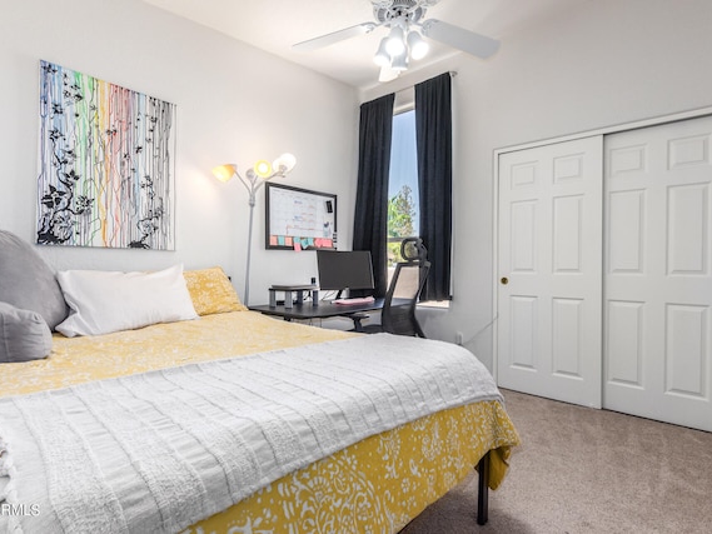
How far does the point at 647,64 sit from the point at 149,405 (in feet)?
10.9

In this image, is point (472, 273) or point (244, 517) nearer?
point (244, 517)

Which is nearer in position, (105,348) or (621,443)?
(105,348)

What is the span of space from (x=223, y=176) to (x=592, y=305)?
2792 millimetres

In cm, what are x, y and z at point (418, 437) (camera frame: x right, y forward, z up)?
(18, 114, -48)

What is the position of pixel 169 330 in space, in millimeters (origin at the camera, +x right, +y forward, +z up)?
(-927, 1995, -317)

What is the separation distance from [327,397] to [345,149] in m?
3.51

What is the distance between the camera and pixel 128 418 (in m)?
0.81

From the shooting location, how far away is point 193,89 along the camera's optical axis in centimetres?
297

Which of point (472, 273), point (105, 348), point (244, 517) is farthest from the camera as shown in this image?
point (472, 273)

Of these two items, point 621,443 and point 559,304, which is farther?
point 559,304

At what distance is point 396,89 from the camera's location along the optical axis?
156 inches

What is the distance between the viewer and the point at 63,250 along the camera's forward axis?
2.37m

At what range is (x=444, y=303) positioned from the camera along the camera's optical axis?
11.8ft

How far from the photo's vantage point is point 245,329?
2021mm

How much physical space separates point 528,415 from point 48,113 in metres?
3.47

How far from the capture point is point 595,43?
2810mm

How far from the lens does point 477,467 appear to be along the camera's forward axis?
5.16 ft

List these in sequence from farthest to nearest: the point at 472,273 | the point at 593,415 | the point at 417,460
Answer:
the point at 472,273 > the point at 593,415 > the point at 417,460

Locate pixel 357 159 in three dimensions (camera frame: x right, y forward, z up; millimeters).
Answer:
(13, 4234, 1132)

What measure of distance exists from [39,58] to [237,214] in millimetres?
1503

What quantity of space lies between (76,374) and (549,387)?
2.97 meters

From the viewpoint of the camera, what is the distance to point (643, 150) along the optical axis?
8.71 feet
